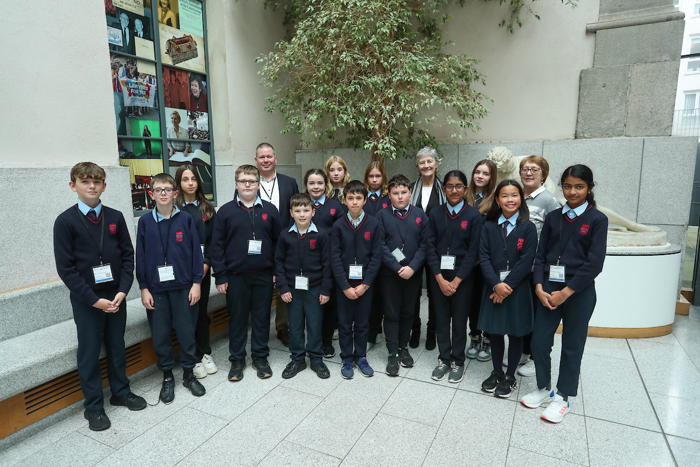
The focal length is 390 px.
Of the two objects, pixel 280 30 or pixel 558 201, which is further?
pixel 280 30

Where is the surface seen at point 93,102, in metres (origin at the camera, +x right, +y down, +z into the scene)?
(-2.40, -1.22, 3.61)

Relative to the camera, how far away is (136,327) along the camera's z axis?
3057mm

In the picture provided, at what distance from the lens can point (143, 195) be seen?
4.82 metres

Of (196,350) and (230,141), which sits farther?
(230,141)

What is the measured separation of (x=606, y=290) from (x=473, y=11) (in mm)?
4195

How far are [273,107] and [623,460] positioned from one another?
17.0ft

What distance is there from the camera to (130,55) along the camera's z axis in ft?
14.9

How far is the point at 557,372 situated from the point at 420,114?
4132 millimetres

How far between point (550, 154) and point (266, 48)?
4.51 meters

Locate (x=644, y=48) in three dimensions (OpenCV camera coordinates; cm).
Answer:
(364, -229, 478)

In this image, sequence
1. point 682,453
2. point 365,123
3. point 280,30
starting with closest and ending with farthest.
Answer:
point 682,453
point 365,123
point 280,30

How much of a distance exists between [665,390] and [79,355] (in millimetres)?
4254

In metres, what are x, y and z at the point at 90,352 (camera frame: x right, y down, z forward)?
(-1.70, 0.78, 2.54)

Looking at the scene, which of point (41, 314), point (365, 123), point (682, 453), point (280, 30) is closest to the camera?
point (682, 453)

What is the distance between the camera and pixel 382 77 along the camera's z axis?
4.58 meters

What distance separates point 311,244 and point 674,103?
15.9ft

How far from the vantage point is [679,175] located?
4625 millimetres

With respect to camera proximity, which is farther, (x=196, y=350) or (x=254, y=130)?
(x=254, y=130)

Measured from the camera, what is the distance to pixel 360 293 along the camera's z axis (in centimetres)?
307

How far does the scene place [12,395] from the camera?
7.63ft

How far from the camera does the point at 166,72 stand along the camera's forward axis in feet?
16.3

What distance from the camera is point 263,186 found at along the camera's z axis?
3.61 metres
